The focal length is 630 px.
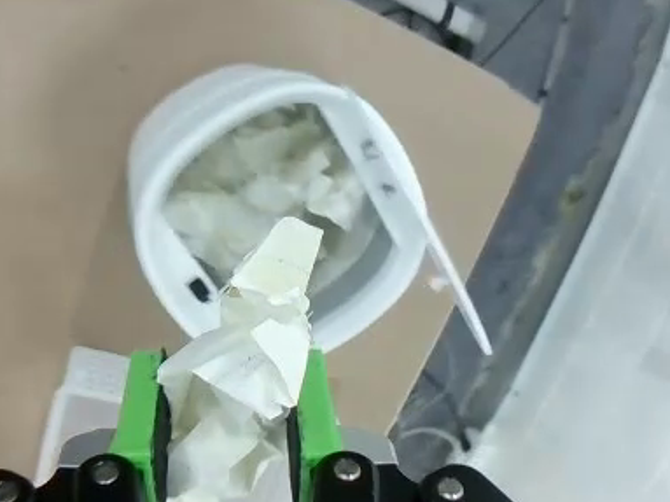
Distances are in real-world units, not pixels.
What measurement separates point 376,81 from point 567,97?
4.206 feet

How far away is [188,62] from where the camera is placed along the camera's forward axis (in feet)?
1.224

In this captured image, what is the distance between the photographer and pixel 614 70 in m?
1.565

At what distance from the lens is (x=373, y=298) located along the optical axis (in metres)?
0.323

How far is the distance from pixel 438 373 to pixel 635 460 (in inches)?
22.19

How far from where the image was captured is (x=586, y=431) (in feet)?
4.670

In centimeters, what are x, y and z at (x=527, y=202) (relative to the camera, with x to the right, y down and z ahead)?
(49.7, -12.4, 158.9)

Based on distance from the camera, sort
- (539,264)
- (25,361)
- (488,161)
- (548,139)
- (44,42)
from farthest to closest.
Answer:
1. (539,264)
2. (548,139)
3. (488,161)
4. (25,361)
5. (44,42)

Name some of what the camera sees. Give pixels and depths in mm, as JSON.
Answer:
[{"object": "bin", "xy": [154, 168], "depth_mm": 265}]

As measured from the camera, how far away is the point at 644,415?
4.250 feet

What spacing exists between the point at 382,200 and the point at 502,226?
4.392 ft

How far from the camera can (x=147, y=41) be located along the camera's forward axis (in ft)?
1.182

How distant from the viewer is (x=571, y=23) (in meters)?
1.473

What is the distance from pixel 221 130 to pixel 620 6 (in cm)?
160.8

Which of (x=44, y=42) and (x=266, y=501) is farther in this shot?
(x=266, y=501)

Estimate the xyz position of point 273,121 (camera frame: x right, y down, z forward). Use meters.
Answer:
(-0.032, -0.069, 0.332)

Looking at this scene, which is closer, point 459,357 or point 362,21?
point 362,21

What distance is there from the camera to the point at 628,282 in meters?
1.461
